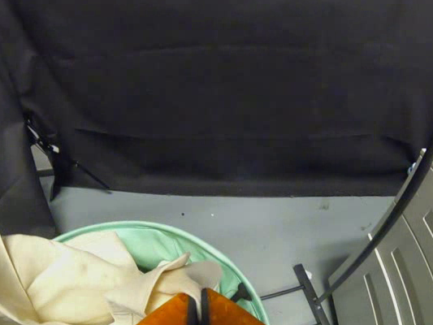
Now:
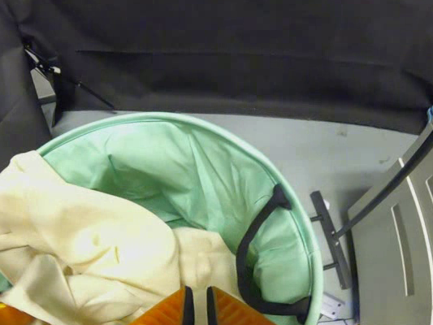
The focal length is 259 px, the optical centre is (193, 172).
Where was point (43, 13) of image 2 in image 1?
[43, 87]
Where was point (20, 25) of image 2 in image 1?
[21, 98]
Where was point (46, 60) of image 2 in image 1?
[45, 137]
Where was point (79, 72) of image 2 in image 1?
[76, 153]
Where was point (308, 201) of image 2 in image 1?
[290, 273]
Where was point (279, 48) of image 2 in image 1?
[260, 131]
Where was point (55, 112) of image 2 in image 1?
[53, 186]
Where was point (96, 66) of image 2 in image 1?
[92, 146]
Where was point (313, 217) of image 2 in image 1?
[296, 288]
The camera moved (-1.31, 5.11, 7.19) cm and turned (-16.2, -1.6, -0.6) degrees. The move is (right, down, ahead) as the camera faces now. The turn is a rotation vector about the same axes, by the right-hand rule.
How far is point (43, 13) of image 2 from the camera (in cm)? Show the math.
Same point in image 1: (43, 87)
Lens distortion: too large to triangulate
Depth ≈ 57.7 cm
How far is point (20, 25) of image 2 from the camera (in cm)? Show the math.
Same point in image 1: (21, 98)
Lens distortion: too large to triangulate
Depth ≈ 58.3 cm
